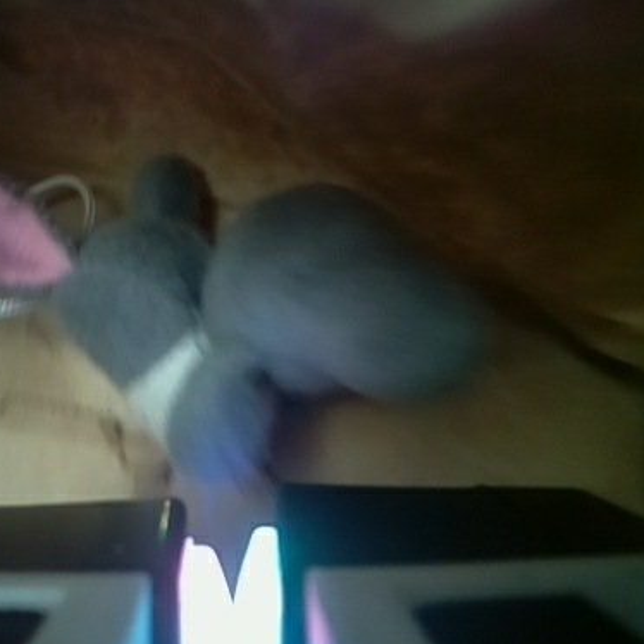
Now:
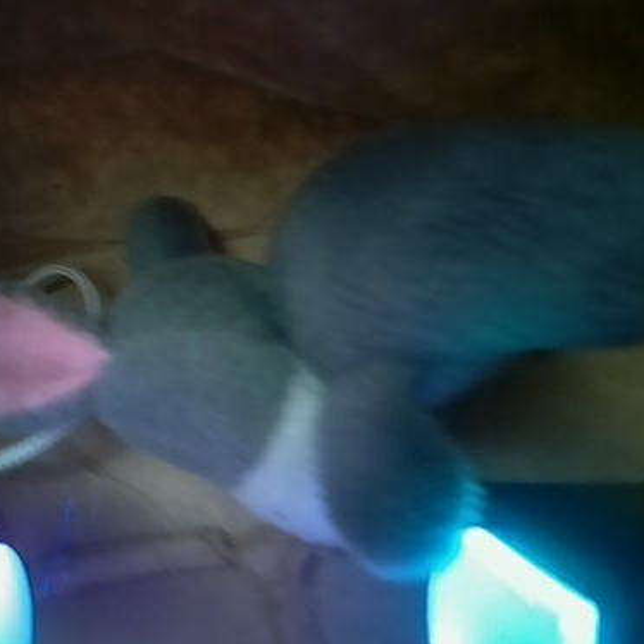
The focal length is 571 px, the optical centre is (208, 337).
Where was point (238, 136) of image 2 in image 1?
[253, 129]
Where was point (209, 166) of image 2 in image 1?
[222, 144]
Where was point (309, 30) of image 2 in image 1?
[292, 87]
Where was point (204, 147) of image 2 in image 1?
[222, 127]
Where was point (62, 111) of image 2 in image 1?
[116, 60]
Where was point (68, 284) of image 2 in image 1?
[71, 200]
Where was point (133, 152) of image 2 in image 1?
[164, 112]
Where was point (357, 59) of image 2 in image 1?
[324, 122]
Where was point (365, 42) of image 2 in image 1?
[330, 113]
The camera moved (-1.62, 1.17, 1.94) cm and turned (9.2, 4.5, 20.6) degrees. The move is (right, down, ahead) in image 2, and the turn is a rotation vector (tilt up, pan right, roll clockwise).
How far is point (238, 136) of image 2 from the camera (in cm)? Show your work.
Same point in image 1: (253, 129)
Lens distortion: small
Without the rotation = (253, 129) rotated by (-9.2, -4.5, -20.6) degrees = (151, 231)
Shift in y = 231 - 136 = 95 px
Pixels from centre = 231 - 337 = -106 px
Depth = (focal length * move down - pixels from centre * move ahead) / shift = (571 * 1.17 - (-106) * 1.94) / 95 = (668.07 - (-205.64)) / 95 = 873.71 / 95 = 9.2 cm
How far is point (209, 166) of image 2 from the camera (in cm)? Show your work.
Same point in image 1: (222, 144)
Lens distortion: small
Without the rotation = (222, 144) rotated by (-9.2, -4.5, -20.6) degrees = (128, 254)
Shift in y = 254 - 166 = 88 px
Pixels from centre = 254 - 337 = -83 px
Depth = (focal length * move down - pixels from centre * move ahead) / shift = (571 * 1.17 - (-83) * 1.94) / 88 = (668.07 - (-161.02)) / 88 = 829.09 / 88 = 9.4 cm
